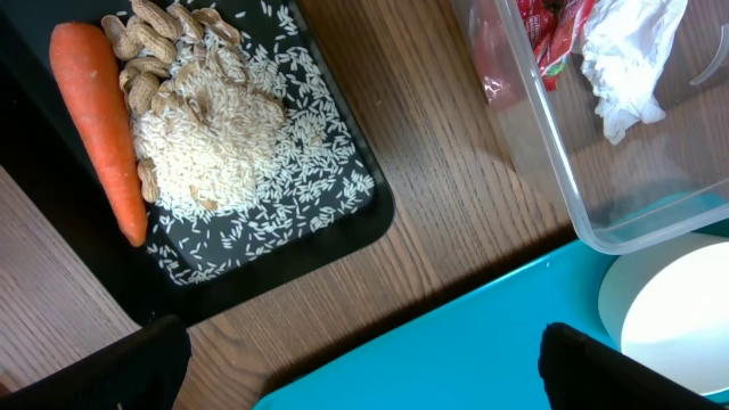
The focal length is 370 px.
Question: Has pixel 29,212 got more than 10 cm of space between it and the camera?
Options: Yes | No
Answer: Yes

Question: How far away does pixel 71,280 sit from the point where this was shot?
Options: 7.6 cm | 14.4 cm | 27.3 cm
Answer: 27.3 cm

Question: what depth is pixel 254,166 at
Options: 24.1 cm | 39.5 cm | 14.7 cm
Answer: 24.1 cm

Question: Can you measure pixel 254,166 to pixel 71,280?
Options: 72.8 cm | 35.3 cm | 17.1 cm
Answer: 17.1 cm

